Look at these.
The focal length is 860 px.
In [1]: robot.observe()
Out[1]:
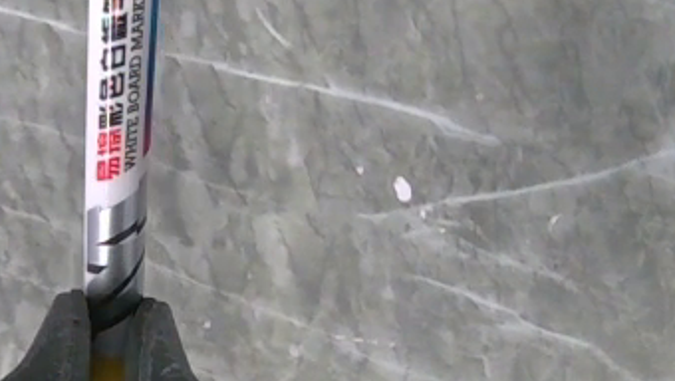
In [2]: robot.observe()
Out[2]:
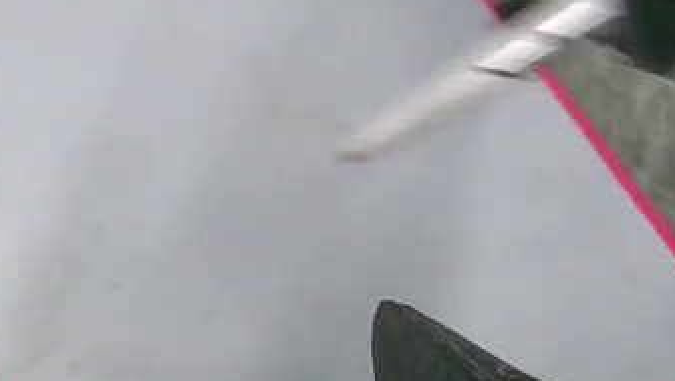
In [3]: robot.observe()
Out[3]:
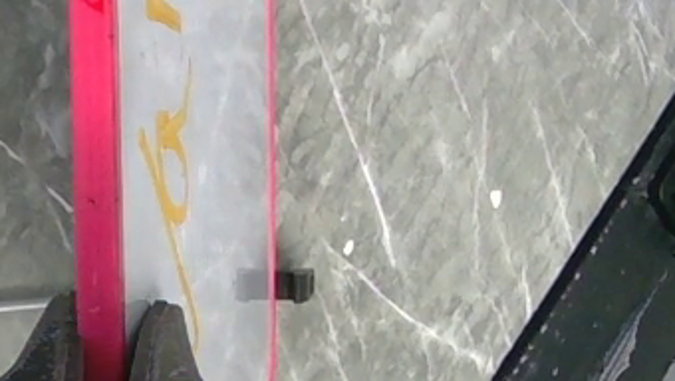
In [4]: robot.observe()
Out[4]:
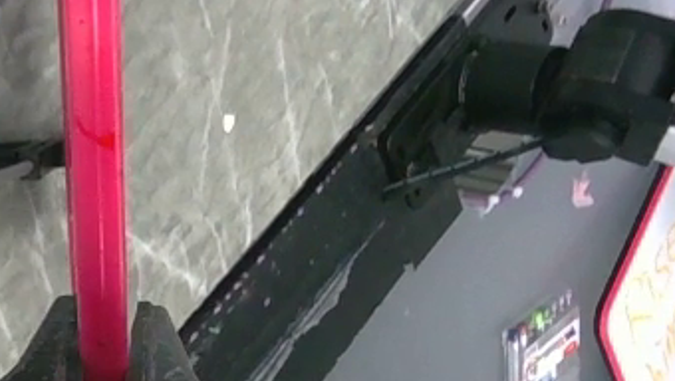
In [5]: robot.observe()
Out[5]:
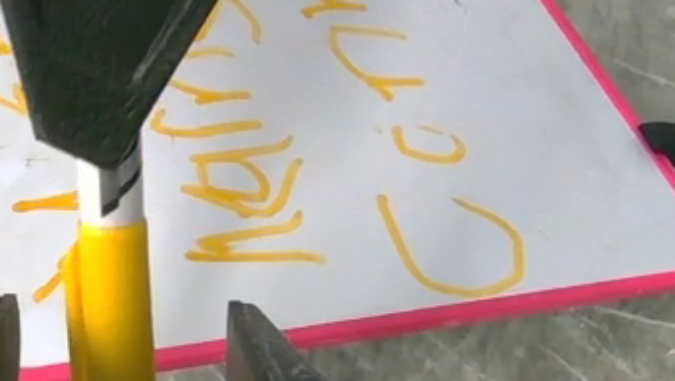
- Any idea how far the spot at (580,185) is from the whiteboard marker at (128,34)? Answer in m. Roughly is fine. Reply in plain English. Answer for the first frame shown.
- Straight-line distance, the spot at (580,185) to the whiteboard marker at (128,34): 0.19m.
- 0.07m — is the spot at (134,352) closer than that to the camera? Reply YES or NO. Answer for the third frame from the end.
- NO.
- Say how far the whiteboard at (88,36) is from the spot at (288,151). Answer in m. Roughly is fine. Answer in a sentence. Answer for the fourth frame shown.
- distance from the whiteboard at (88,36) to the spot at (288,151) is roughly 0.43m
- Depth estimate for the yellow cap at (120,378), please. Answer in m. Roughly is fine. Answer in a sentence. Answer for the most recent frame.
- The camera is separated from the yellow cap at (120,378) by 0.14m.
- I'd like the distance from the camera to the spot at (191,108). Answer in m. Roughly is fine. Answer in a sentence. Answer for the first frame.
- Seen from the camera, the spot at (191,108) lies at a depth of 0.31m.
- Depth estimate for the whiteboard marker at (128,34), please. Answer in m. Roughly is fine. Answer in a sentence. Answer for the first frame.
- Seen from the camera, the whiteboard marker at (128,34) lies at a depth of 0.12m.
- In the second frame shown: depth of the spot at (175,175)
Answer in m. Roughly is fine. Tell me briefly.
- The scene depth at the spot at (175,175) is 0.34m.
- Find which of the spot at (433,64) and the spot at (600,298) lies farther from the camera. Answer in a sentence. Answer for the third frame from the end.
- Between the spot at (600,298) and the spot at (433,64), the one that lies farther from the camera is the spot at (600,298).
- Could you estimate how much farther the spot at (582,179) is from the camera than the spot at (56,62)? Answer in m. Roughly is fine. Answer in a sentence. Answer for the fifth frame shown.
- The spot at (582,179) is farther from the camera than the spot at (56,62) by 0.24m.
